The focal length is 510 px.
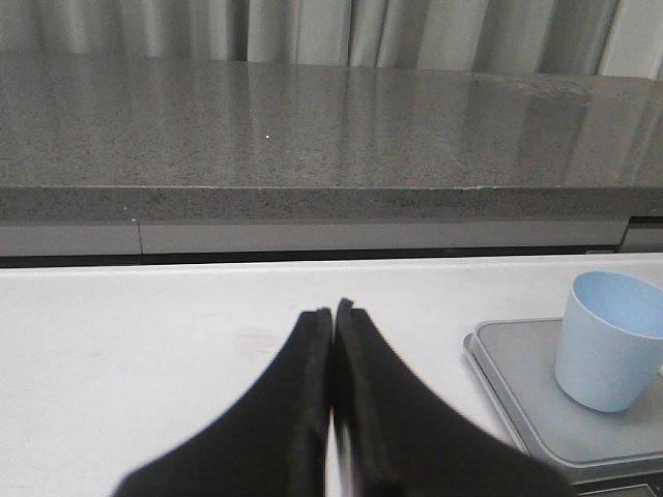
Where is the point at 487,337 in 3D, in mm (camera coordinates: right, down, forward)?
(134, 96, 440)

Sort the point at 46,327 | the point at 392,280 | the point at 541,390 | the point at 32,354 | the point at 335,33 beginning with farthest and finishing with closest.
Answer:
1. the point at 335,33
2. the point at 392,280
3. the point at 46,327
4. the point at 32,354
5. the point at 541,390

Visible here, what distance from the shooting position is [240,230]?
567 millimetres

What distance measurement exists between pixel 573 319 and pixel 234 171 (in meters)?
0.369

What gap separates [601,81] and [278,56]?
2.372 ft

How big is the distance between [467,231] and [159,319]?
36.4 cm

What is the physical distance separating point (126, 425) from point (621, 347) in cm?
35.2

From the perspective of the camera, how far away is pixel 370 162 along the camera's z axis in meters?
0.621

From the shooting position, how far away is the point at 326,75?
1021mm

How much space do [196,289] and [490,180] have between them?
13.89 inches

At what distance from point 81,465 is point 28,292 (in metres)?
0.225

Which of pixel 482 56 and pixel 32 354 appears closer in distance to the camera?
pixel 32 354

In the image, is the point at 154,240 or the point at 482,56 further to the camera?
the point at 482,56

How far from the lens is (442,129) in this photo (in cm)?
75.5

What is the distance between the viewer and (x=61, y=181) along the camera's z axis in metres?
0.511

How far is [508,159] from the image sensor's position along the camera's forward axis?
0.657 meters

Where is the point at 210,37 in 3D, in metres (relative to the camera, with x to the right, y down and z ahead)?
(-0.254, -0.392, 1.066)

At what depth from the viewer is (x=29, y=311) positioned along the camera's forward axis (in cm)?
48.4

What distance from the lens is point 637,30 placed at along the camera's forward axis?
1165mm

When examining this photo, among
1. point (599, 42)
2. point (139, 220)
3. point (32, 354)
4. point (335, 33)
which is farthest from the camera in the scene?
point (599, 42)

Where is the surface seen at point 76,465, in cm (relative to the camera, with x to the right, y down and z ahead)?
(-17.6, 16.5, 35.1)

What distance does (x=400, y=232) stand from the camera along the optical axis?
60.1 cm

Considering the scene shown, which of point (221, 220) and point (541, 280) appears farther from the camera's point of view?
point (541, 280)
